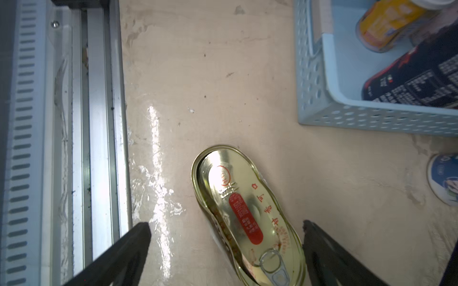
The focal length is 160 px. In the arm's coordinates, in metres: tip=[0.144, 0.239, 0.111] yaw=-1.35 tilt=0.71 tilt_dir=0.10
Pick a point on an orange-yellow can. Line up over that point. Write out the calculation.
Orange-yellow can: pixel (393, 18)
Where the gripper would land: (219, 213)
Offset right in the picture ≈ 0.221 m
Offset up in the picture ≈ 0.226 m
Picture right, in the arm's axes = (cos(yaw), sin(yaw)) = (cos(-1.35), sin(-1.35)) = (0.219, -0.976)
Picture up, in the arm's axes = (-sin(yaw), cos(yaw)) = (0.976, 0.219)
Move = offset right × picture right + offset up × picture up = 0.221 × (0.219, -0.976) + 0.226 × (0.976, 0.219) = (0.269, -0.166) m
New position = tip + move = (0.144, 0.239) + (0.269, -0.166) = (0.413, 0.073) m
Distance to move = √(0.269² + (-0.166)²) = 0.316 m
Lined up before moving (within 0.02 m)? 0.316 ≥ 0.02, so no
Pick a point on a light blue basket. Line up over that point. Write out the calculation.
Light blue basket: pixel (353, 66)
Where the gripper would land: (219, 213)
Offset right in the picture ≈ 0.203 m
Offset up in the picture ≈ 0.194 m
Picture right, in the arm's axes = (cos(yaw), sin(yaw)) = (cos(-1.35), sin(-1.35)) = (0.219, -0.976)
Picture up, in the arm's axes = (-sin(yaw), cos(yaw)) = (0.976, 0.219)
Move = offset right × picture right + offset up × picture up = 0.203 × (0.219, -0.976) + 0.194 × (0.976, 0.219) = (0.234, -0.156) m
New position = tip + move = (0.144, 0.239) + (0.234, -0.156) = (0.378, 0.083) m
Distance to move = √(0.234² + (-0.156)²) = 0.281 m
Lined up before moving (within 0.02 m)? 0.281 ≥ 0.02, so no
